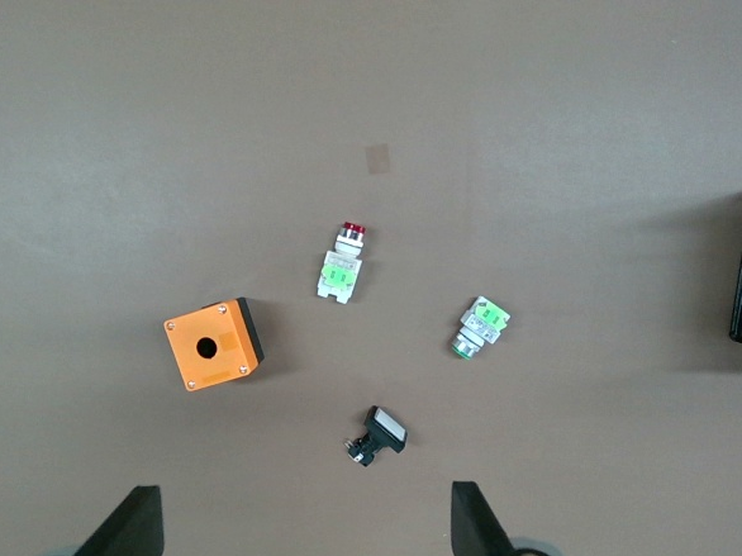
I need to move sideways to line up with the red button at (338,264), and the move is 0.3 in right.
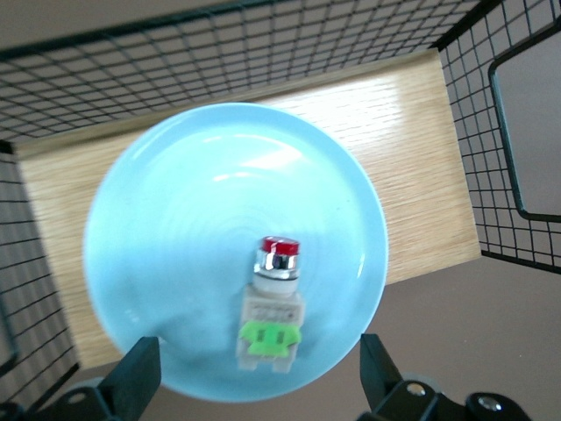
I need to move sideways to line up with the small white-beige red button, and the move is 0.2 in right.
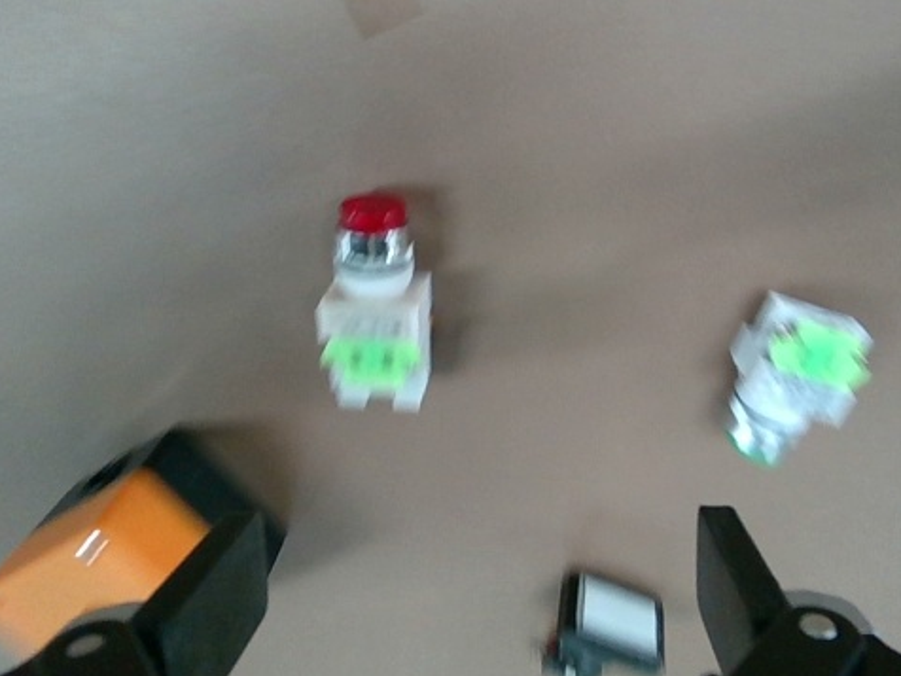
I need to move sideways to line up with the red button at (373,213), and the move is 1.8 in left.
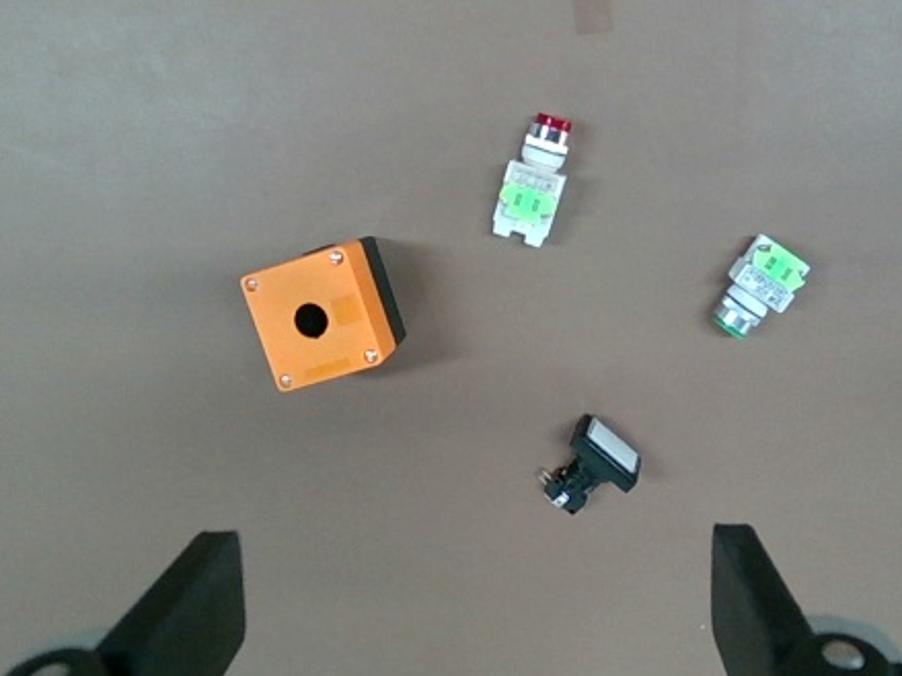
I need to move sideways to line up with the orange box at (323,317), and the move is 4.7 in left.
